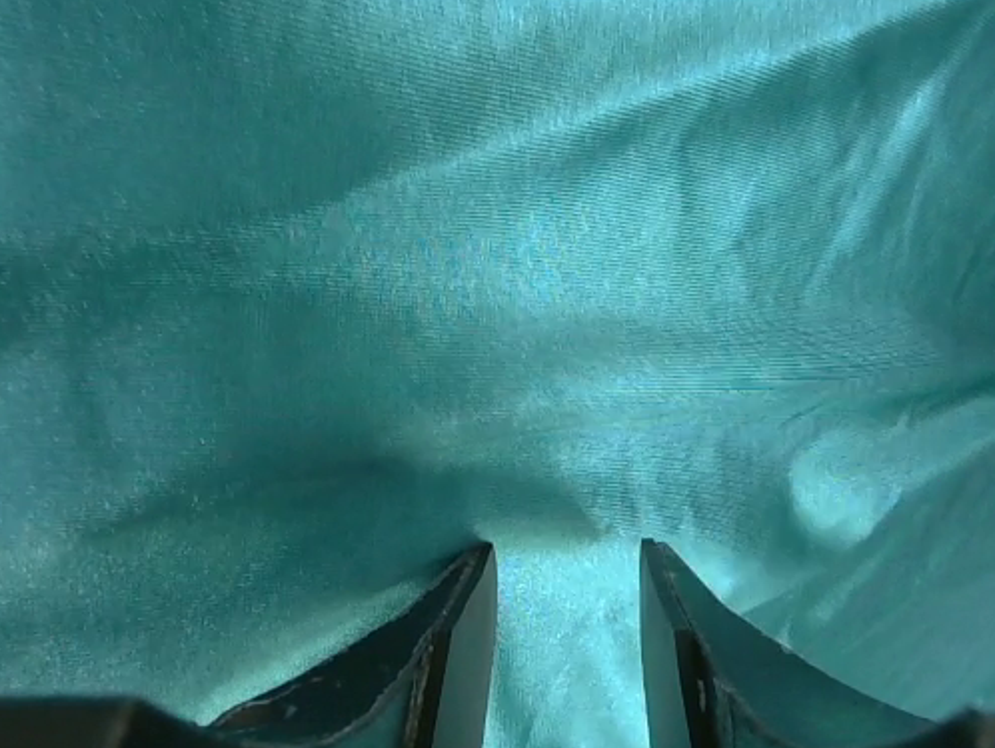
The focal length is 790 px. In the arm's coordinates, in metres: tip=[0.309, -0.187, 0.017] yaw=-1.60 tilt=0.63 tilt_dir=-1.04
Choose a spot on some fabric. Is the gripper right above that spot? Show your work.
Fabric: pixel (328, 283)
Going straight down, the gripper lands at: (513, 509)
Gap right in the picture: about -0.030 m
Gap up in the picture: about 0.055 m
Picture right, in the arm's axes = (cos(yaw), sin(yaw)) = (cos(-1.60), sin(-1.60)) = (-0.029, -1.000)
Picture up, in the arm's axes = (-sin(yaw), cos(yaw)) = (1.000, -0.029)
Move = gap right * picture right + gap up * picture up = -0.030 * (-0.029, -1.000) + 0.055 * (1.000, -0.029) = (0.056, 0.028) m
Goal = tip + move = (0.309, -0.187) + (0.056, 0.028) = (0.365, -0.159) m
Length of the move = sqrt(0.056^2 + 0.028^2) = 0.063 m
Lined up (within 0.02 m)? 0.063 >= 0.02, so no
